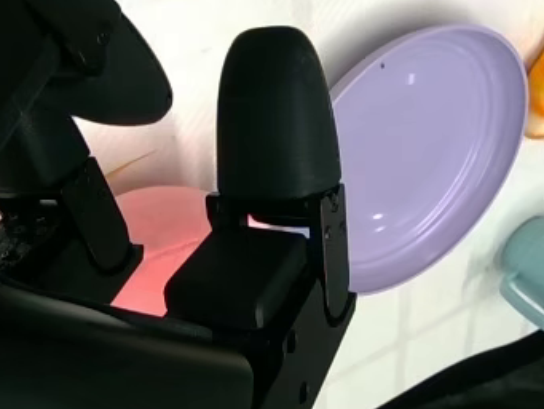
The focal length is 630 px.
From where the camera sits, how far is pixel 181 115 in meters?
0.325

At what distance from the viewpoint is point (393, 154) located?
417 millimetres

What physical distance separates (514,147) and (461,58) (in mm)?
87

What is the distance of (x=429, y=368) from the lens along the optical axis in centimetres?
60.8

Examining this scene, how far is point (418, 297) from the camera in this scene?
53.2cm

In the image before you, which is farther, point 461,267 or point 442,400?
point 442,400

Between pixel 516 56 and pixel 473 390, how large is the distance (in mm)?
620

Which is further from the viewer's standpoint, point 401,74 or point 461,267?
point 461,267

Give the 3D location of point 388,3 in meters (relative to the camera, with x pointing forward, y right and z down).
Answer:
(0.357, 0.066, -0.113)

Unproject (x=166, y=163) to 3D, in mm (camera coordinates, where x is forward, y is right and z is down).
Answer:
(336, -56, -22)

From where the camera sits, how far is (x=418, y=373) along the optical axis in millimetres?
601

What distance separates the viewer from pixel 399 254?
460 millimetres

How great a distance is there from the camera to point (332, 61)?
0.357m

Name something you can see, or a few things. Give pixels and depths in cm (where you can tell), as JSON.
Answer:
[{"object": "doll", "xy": [160, 245]}, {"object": "plate", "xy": [439, 133], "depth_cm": 42.8}]

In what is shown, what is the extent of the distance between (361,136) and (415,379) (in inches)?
12.22

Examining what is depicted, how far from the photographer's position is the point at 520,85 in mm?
416

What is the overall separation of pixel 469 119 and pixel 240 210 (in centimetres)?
34.2

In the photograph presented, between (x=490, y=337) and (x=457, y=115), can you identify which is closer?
(x=457, y=115)
